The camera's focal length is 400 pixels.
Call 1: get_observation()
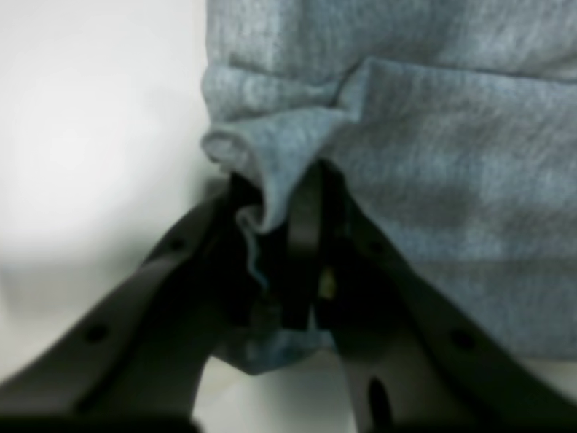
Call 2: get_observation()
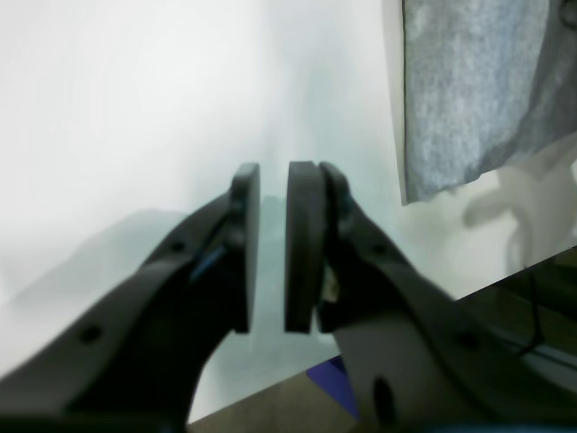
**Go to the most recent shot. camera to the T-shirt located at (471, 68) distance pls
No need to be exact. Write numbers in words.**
Twenty-two centimetres

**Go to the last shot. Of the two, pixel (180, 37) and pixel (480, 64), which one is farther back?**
Pixel (480, 64)

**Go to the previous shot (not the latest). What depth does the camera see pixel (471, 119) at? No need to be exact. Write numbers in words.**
Fourteen centimetres

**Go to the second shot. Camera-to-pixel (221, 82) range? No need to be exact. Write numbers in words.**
Eighteen centimetres

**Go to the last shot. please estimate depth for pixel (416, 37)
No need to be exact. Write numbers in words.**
Twenty-two centimetres

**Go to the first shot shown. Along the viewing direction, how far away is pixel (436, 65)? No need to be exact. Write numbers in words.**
Thirteen centimetres

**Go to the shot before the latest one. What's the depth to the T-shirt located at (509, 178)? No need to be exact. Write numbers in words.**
Fifteen centimetres

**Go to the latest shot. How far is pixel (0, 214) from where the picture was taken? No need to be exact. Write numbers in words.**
Fifteen centimetres

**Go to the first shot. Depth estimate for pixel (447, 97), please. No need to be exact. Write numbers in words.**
Thirteen centimetres

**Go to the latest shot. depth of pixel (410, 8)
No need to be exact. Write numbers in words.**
Twenty-two centimetres

